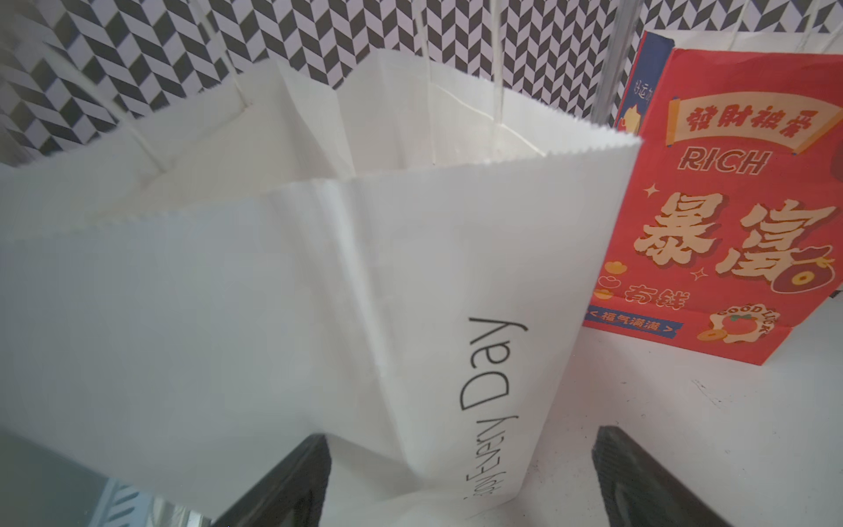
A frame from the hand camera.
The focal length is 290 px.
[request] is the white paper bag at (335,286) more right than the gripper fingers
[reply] No
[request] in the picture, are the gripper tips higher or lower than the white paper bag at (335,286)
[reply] Lower
